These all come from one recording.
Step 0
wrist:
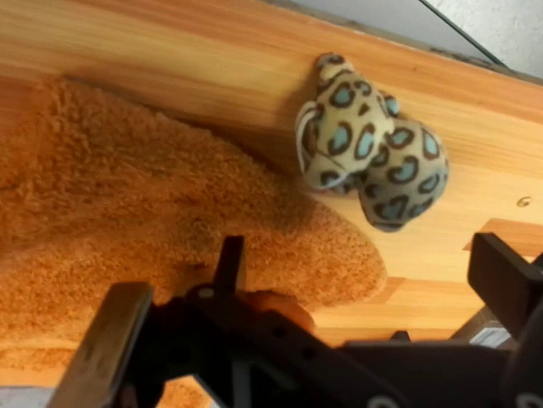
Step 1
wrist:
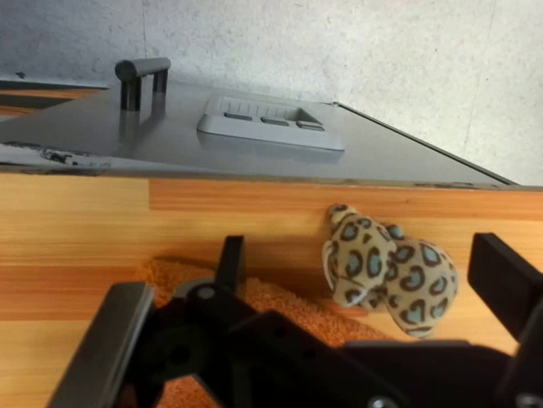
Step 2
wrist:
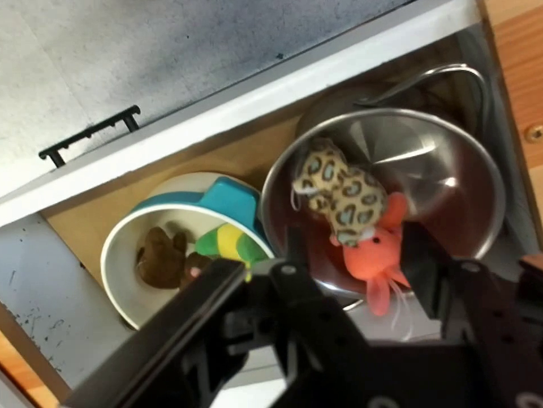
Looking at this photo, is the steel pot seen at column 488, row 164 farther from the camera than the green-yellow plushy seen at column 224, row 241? no
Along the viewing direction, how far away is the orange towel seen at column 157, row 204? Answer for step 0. around 16.7 cm
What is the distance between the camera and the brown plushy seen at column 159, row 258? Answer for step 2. around 30.3 cm
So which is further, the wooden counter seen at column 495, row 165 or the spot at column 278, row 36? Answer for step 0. the wooden counter seen at column 495, row 165
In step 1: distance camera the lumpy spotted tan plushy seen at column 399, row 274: around 18.4 cm
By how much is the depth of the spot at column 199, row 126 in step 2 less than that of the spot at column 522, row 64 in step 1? 57.5 cm
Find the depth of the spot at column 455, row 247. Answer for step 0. around 24.3 cm
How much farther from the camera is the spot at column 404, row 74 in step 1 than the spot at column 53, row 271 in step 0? 59.9 cm
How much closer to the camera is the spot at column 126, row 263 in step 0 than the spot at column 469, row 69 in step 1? 60.3 cm
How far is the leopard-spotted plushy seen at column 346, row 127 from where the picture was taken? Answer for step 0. around 14.0 cm
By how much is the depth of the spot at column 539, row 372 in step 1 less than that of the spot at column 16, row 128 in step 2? 82.0 cm
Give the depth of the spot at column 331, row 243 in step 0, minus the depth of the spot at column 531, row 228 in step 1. -3.4 cm
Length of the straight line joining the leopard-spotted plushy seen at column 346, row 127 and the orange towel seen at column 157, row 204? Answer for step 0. around 8.0 cm
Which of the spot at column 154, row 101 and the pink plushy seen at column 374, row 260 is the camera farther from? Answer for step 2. the spot at column 154, row 101
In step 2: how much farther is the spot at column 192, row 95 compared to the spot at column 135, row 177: around 46.9 cm
